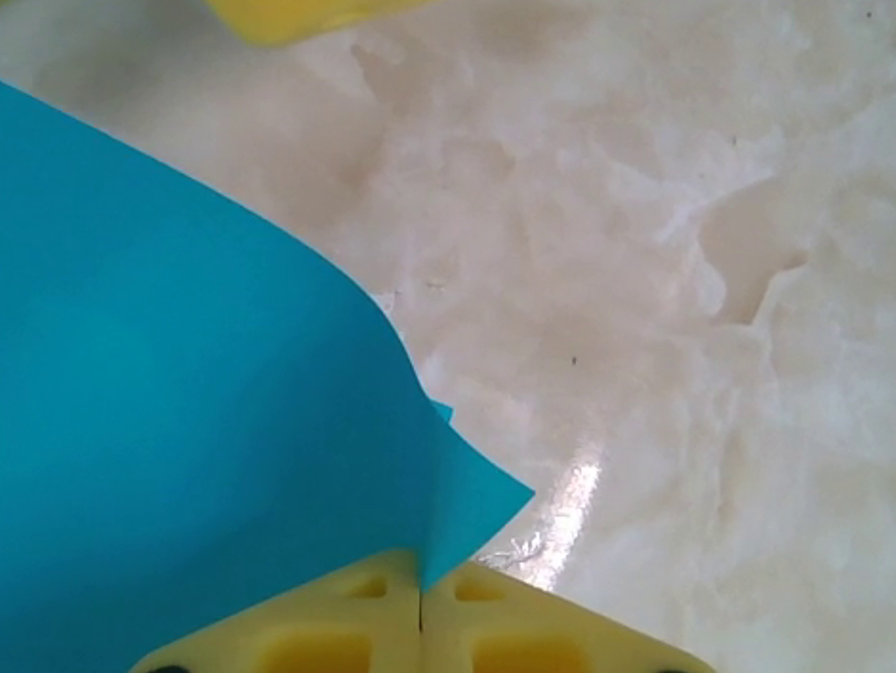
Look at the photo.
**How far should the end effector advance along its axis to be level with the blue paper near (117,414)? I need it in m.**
Approximately 0.040 m

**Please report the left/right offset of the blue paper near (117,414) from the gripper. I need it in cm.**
Left by 5.3 cm

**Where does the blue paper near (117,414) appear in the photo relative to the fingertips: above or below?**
Above

